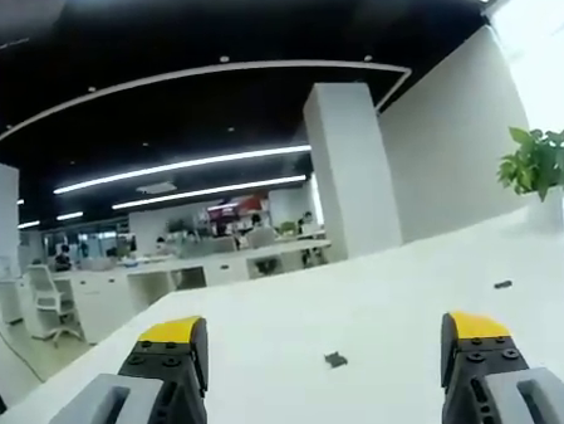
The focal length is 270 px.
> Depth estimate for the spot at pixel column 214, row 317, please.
57 cm
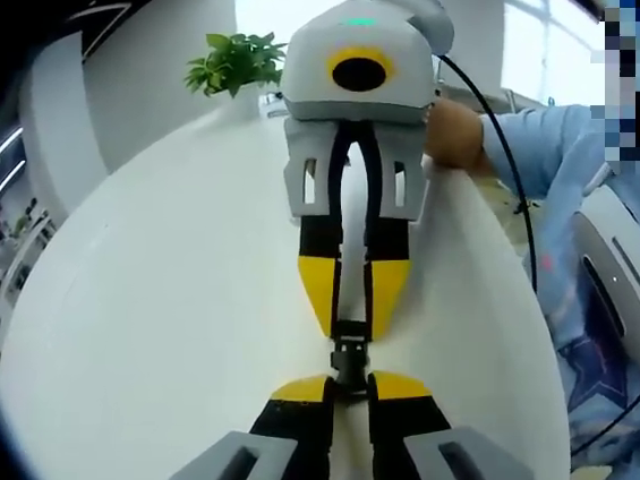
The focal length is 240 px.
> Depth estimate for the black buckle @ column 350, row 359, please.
12 cm
